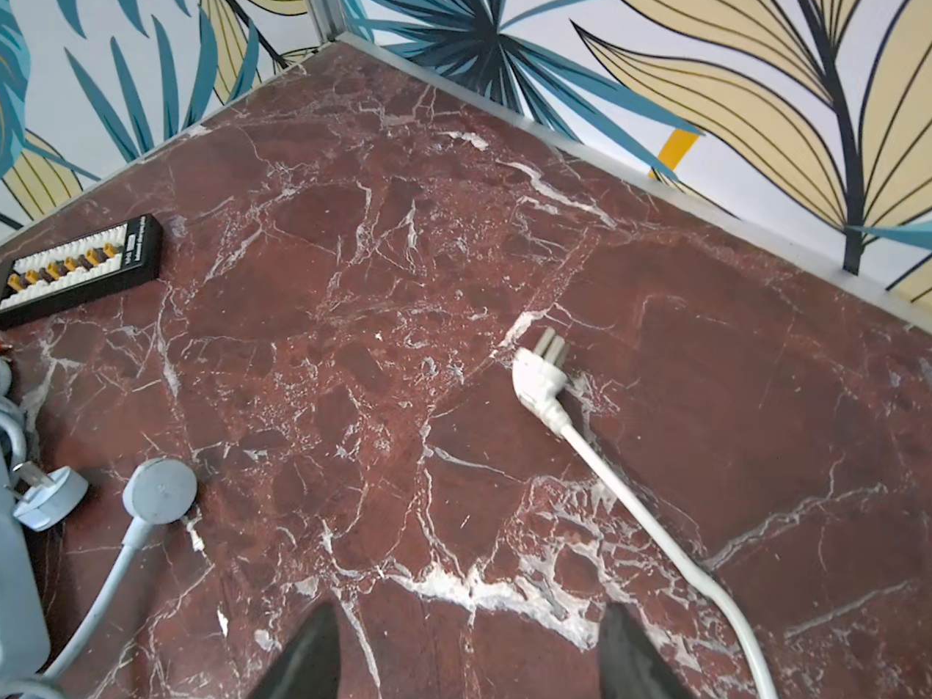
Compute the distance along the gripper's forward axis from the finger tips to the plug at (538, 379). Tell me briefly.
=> 0.206 metres along the approach axis.
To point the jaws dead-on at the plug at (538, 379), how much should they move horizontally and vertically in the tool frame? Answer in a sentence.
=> You'd move 0.044 metres right and 0.068 metres down.
